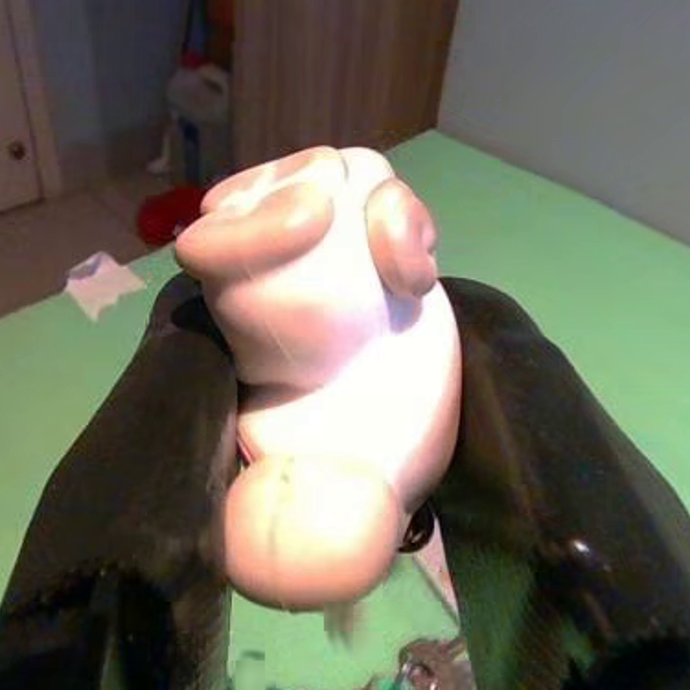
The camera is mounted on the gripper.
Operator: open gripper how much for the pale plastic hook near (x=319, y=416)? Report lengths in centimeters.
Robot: 2.2 centimeters
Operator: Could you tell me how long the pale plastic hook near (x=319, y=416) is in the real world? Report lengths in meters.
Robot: 0.044 meters
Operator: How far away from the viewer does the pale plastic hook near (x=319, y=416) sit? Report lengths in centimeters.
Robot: 7.2 centimeters
